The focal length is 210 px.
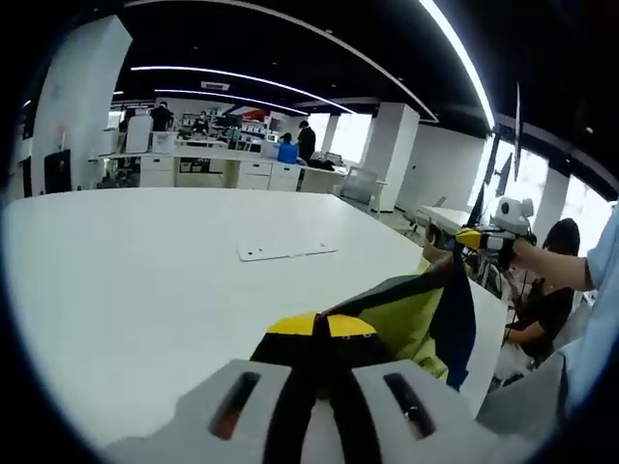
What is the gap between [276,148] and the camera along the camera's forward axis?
8.900ft

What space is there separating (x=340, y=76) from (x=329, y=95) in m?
1.551

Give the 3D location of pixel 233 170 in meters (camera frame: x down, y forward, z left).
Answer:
(-0.714, 2.372, 1.087)

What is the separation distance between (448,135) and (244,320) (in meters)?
5.617

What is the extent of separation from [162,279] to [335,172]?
110.22 inches

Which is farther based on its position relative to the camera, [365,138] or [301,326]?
[365,138]

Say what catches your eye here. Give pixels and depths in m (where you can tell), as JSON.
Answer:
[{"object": "table", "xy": [146, 280]}, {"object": "template", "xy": [288, 250], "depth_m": 0.550}]

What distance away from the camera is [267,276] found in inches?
16.90

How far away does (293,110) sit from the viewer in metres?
5.728

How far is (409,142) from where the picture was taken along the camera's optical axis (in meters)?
4.149

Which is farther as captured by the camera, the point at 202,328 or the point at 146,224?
the point at 146,224

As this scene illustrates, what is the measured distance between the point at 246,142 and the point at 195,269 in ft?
18.446

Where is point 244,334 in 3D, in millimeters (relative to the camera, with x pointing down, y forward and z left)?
(172, 276, 119)

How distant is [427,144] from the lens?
4508 mm

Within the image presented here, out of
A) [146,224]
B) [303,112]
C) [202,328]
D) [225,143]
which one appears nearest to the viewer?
[202,328]

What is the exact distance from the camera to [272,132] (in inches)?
194.40

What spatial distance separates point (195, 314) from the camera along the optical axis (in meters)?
0.275

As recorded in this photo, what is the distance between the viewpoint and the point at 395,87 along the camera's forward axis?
127.97 inches
